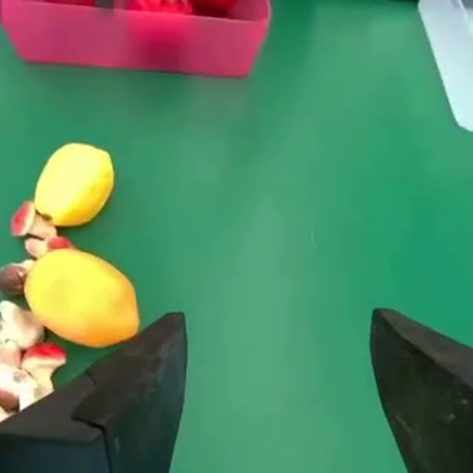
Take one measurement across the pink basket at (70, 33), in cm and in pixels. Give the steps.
Actual size ≈ 24.2 cm
Edge pixels: (10, 38), (264, 38)
Size in pixels = 264 - 10 = 254 px
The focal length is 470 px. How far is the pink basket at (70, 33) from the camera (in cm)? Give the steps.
Depth = focal length * actual size / size in pixels = 470 * 24.2 / 254 = 44.8 cm
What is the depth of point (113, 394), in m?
0.070
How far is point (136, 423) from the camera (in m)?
0.081
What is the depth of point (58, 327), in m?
0.290
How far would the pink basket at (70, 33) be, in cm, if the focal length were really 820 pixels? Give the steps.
Depth = focal length * actual size / size in pixels = 820 * 24.2 / 254 = 78.1 cm
